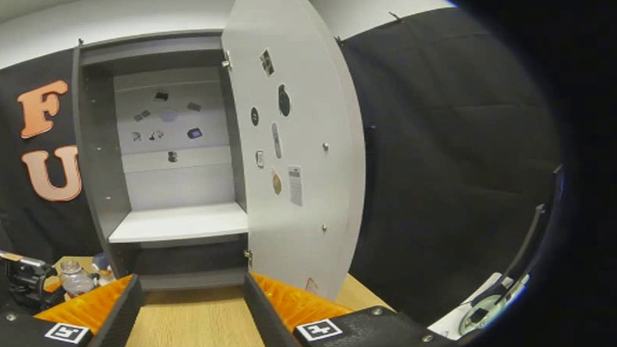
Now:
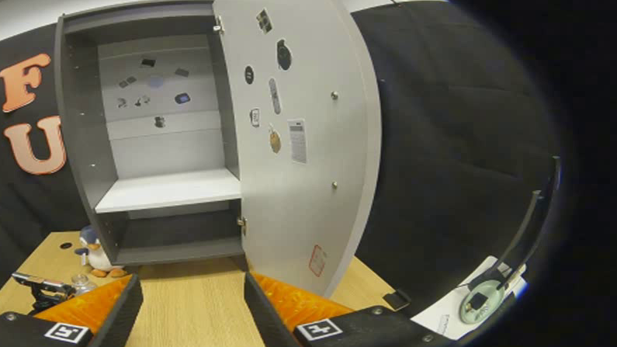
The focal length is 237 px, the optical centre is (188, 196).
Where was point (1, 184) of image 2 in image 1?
[16, 207]
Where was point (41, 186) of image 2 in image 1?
[56, 213]
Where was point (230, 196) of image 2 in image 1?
[237, 230]
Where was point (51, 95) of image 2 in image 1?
[69, 124]
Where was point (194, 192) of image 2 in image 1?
[203, 225]
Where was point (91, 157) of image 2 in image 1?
[107, 190]
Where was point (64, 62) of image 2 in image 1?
[81, 94]
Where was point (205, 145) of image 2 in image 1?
[215, 180]
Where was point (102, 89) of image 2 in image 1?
[117, 122]
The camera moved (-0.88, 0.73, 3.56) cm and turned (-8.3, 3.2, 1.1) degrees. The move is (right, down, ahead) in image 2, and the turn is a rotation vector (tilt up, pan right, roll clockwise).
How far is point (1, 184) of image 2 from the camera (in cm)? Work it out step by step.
Match in image 1: (16, 207)
Lens distortion: too large to triangulate
Depth ≈ 84.9 cm
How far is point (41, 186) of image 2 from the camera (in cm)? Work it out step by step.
Match in image 1: (56, 213)
Lens distortion: too large to triangulate
Depth ≈ 96.6 cm
